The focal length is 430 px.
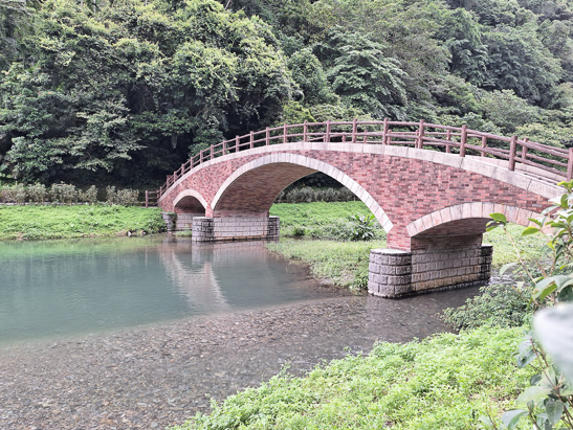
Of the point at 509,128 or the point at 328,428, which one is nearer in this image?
the point at 328,428

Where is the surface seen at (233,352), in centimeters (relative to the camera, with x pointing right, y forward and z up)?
(-86, 693, -221)

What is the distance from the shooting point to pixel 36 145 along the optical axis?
24.3 metres

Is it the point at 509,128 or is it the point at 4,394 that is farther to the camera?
the point at 509,128

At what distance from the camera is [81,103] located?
2532 centimetres

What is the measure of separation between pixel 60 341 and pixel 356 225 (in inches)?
578

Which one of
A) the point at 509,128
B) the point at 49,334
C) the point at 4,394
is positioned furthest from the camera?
the point at 509,128

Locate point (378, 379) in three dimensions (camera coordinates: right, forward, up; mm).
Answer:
(1049, 4877, -1870)

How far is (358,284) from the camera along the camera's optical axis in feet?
37.8

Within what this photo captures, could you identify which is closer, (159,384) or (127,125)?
(159,384)

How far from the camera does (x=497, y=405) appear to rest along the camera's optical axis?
3831mm

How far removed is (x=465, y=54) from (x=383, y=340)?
3962 cm

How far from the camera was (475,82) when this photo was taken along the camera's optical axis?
39.9 metres

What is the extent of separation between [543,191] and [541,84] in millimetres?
41606

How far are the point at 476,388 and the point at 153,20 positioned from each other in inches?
1042

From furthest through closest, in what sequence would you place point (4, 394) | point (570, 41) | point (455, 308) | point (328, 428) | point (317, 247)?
point (570, 41)
point (317, 247)
point (455, 308)
point (4, 394)
point (328, 428)

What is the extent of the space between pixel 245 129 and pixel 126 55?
29.6 ft

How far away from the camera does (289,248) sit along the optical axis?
1784cm

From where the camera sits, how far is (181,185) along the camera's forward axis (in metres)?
24.0

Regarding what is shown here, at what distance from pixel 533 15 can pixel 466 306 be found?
169 ft

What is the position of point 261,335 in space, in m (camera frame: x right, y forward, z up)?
(-0.45, 7.77, -2.18)

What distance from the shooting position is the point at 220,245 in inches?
785

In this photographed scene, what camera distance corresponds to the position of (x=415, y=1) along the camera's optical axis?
41457mm
